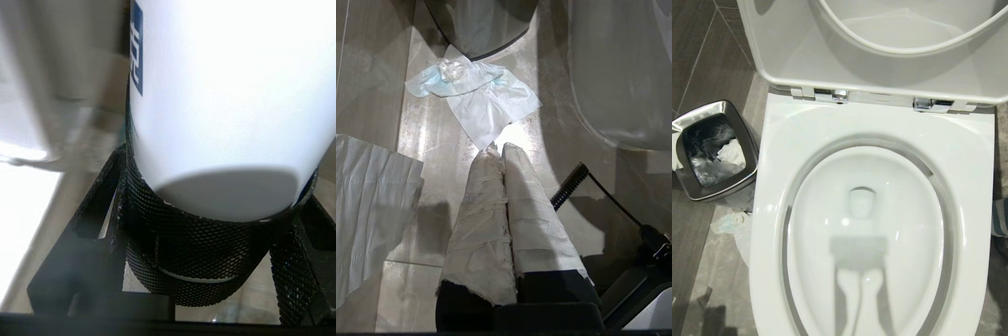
Distance of point (x=485, y=126) from the lens?
[a] 63 centimeters
[b] 29 centimeters
[c] 134 centimeters
[d] 14 centimeters
=> [a]
Along the viewing direction, how far away is point (x=557, y=197)?
[a] 132 centimeters
[b] 31 centimeters
[c] 15 centimeters
[d] 64 centimeters
=> [d]
Distance of point (x=612, y=111) from the lens?
[a] 412 centimeters
[b] 58 centimeters
[c] 111 centimeters
[d] 214 centimeters
=> [b]
Distance of point (x=411, y=130) from the lens?
[a] 62 centimeters
[b] 31 centimeters
=> [a]
distance from point (x=557, y=197) to point (x=411, y=130)?
[a] 16 centimeters
[b] 7 centimeters
[c] 4 centimeters
[d] 33 centimeters
=> [d]
Where along the depth axis is point (x=437, y=68), counting from the camera?
[a] 110 centimeters
[b] 196 centimeters
[c] 62 centimeters
=> [c]
What is the Euclidean distance between point (x=551, y=59) and point (x=485, y=126)?
[a] 14 centimeters
[b] 20 centimeters
[c] 7 centimeters
[d] 10 centimeters
=> [b]
Guess how far point (x=551, y=59) is from the lens.
[a] 105 centimeters
[b] 66 centimeters
=> [b]
